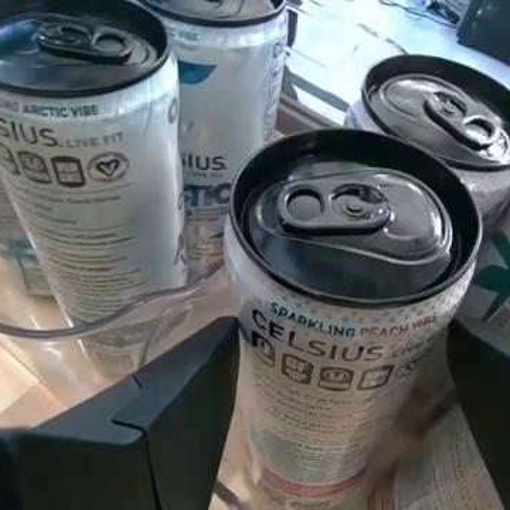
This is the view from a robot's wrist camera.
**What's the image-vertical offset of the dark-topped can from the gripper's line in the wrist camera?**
The up/down offset of the dark-topped can from the tool axis, in the gripper frame, is 17 millimeters up.

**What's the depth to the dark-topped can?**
In camera coordinates, the dark-topped can has a depth of 91 millimeters.

